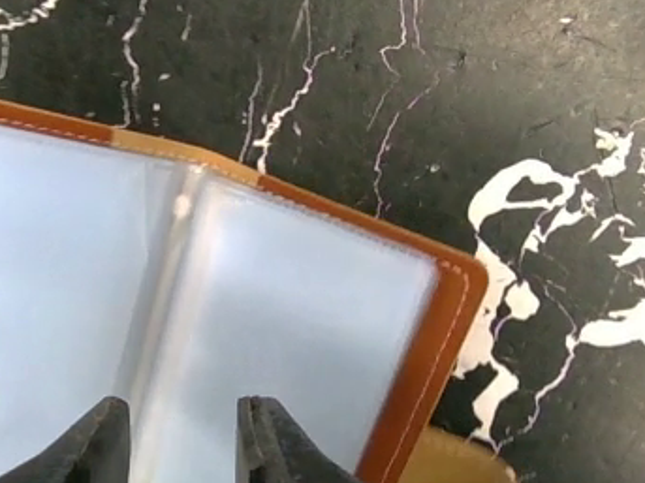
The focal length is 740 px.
From the lens, the spot at pixel x=610, y=416 is about seventeen centimetres away.
From the lens, the spot at pixel x=245, y=10 is about eighteen centimetres away.
From the lens, the spot at pixel x=134, y=290 is about eighteen centimetres away.
From the lens, the spot at pixel x=252, y=348 is about seventeen centimetres away.
From the lens, the spot at pixel x=294, y=111 is about eighteen centimetres away.
From the lens, the spot at pixel x=31, y=134 is about fifteen centimetres away.
The spot at pixel x=638, y=15 appears at a camera distance of sixteen centimetres.
